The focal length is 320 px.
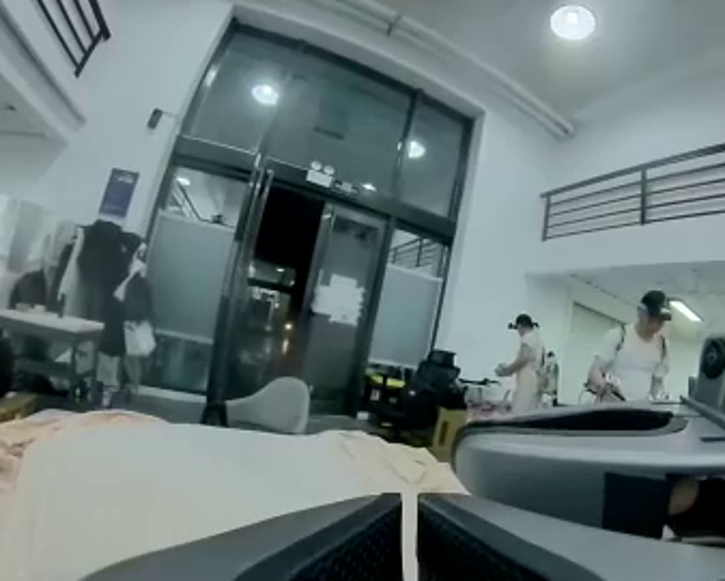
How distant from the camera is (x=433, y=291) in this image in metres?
4.175

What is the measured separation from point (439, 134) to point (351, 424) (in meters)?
4.005

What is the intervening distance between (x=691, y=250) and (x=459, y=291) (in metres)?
2.597

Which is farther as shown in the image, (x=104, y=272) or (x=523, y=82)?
(x=523, y=82)

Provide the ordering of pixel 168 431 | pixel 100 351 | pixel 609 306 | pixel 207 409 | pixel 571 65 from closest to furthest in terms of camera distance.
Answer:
pixel 168 431 < pixel 207 409 < pixel 100 351 < pixel 571 65 < pixel 609 306

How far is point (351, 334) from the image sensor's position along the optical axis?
12.401 ft

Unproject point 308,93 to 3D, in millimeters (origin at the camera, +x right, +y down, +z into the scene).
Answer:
(-696, -2437, 3808)

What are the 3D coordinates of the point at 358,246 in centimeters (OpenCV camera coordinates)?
(-5.3, -52.2, 386.2)

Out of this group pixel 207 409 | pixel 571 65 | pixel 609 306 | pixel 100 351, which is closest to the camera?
pixel 207 409

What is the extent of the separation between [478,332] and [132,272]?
378.6cm

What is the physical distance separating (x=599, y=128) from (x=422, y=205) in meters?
2.770

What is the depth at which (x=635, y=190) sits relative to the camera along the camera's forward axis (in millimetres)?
3005

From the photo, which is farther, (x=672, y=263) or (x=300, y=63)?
(x=300, y=63)

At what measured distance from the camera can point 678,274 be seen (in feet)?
8.419

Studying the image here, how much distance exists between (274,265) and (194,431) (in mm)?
2917

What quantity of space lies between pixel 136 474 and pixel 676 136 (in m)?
4.908

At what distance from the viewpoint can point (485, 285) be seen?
4013 mm

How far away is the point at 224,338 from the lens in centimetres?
288.6

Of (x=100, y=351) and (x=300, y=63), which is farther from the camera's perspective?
(x=300, y=63)

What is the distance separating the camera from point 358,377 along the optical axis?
12.288 ft

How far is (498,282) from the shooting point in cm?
407.1

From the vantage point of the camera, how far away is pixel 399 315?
401.1 cm

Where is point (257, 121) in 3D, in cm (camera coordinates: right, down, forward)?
(-124.0, -197.2, 361.6)
